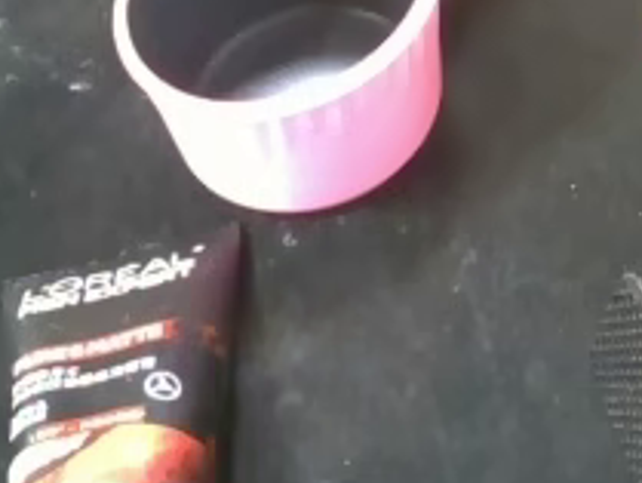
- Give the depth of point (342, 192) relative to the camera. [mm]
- 292 millimetres
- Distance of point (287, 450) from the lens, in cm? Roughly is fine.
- 26 centimetres
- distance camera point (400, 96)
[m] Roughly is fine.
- 0.27 metres
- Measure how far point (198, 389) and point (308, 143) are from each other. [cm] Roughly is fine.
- 7 centimetres
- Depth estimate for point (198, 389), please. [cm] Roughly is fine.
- 25 centimetres
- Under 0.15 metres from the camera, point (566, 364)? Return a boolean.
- false
